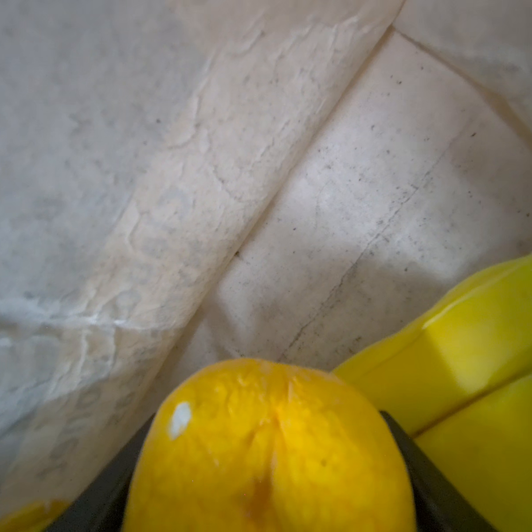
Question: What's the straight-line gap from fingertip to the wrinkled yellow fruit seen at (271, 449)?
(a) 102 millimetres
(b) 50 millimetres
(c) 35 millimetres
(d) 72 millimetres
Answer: (c)

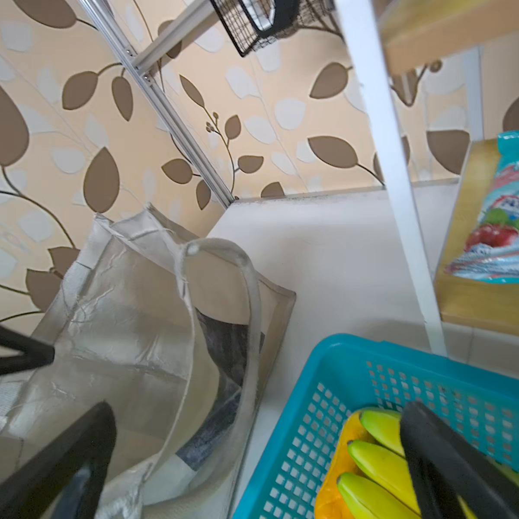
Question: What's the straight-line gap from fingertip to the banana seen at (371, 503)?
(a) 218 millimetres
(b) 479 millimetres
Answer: (a)

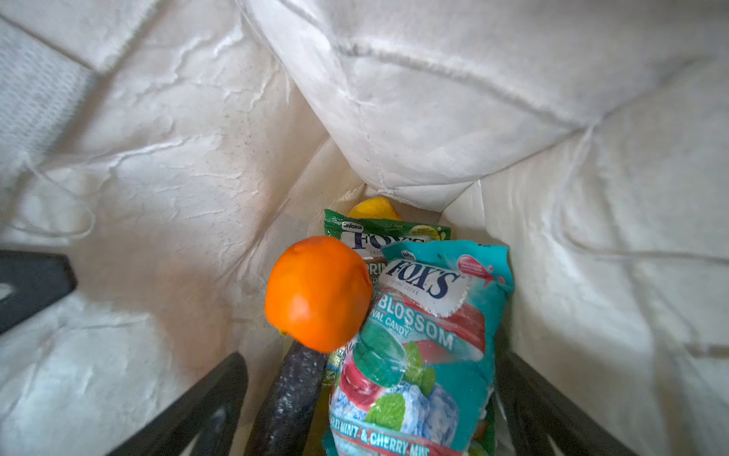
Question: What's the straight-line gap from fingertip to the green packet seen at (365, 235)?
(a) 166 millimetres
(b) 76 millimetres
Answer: (a)

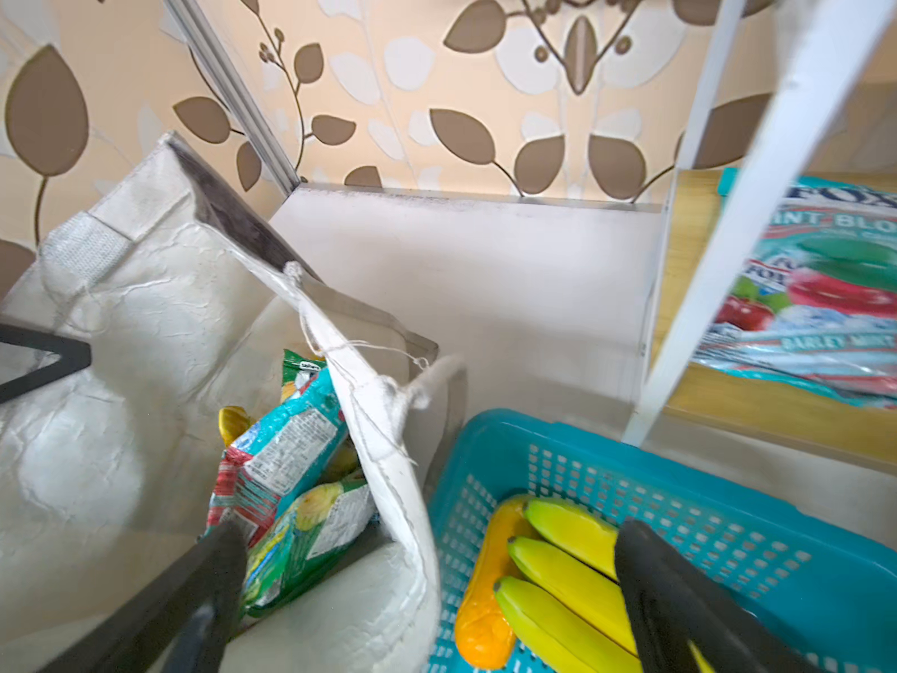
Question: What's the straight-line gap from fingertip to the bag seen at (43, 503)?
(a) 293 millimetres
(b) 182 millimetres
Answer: (a)

